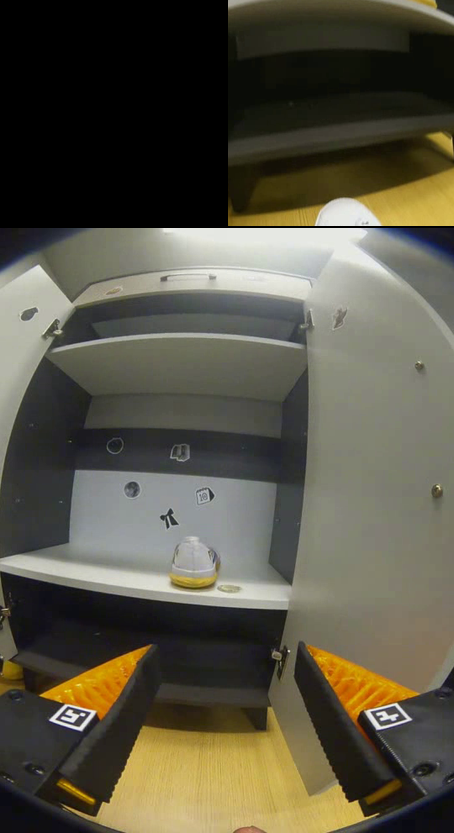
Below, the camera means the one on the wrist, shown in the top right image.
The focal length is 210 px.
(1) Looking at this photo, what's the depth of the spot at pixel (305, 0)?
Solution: Depth: 23.6 cm.
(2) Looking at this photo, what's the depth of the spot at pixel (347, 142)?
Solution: Depth: 27.5 cm.
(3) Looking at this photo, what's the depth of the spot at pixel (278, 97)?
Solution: Depth: 49.4 cm.
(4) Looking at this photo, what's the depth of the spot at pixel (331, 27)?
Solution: Depth: 47.2 cm.
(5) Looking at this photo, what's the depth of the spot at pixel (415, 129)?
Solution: Depth: 30.7 cm.
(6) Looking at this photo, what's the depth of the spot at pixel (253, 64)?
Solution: Depth: 44.1 cm.
